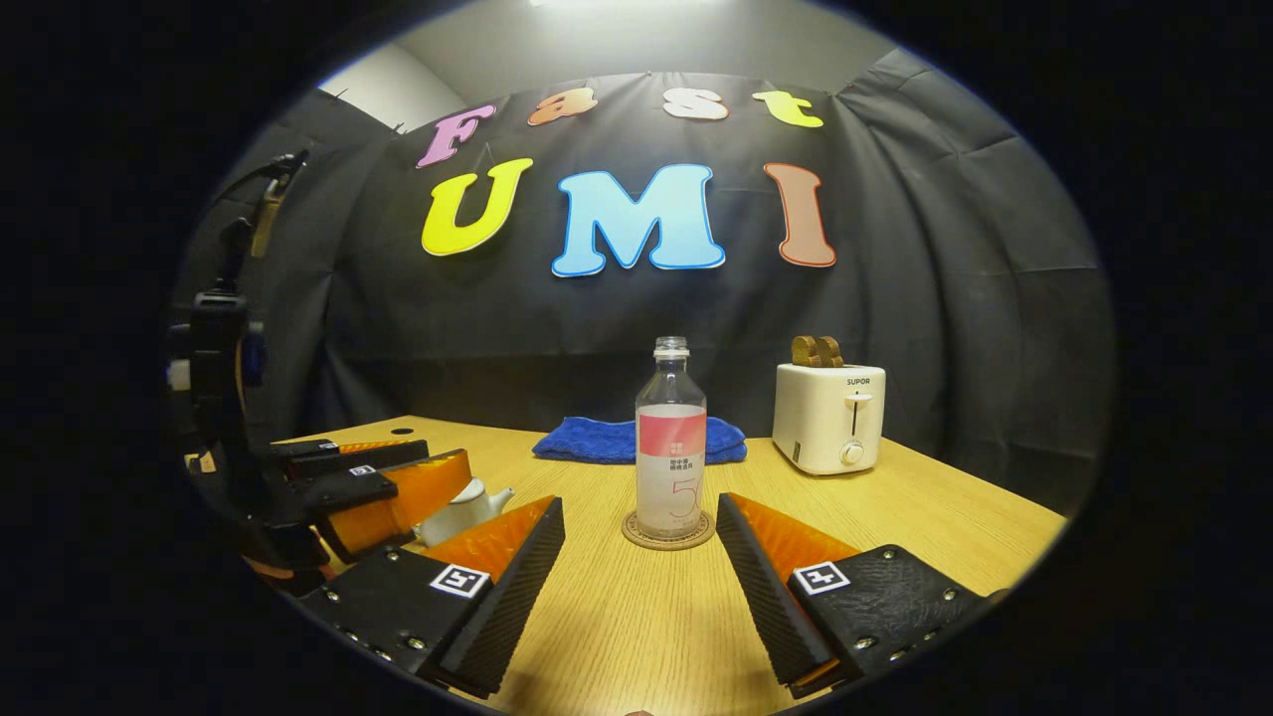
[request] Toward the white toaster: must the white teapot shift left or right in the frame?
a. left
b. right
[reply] b
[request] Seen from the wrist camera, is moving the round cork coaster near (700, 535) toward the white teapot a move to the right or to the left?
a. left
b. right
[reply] a
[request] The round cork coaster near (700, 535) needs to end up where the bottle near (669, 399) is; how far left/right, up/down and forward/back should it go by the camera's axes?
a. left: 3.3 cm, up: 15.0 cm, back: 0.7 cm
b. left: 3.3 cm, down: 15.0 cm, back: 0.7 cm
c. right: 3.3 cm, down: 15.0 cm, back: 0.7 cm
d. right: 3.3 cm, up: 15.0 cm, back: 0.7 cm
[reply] a
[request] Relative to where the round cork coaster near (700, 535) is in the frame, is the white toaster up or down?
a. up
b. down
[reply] a
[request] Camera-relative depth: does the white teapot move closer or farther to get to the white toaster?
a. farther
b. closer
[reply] a
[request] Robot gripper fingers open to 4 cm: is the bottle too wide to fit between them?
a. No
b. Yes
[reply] b
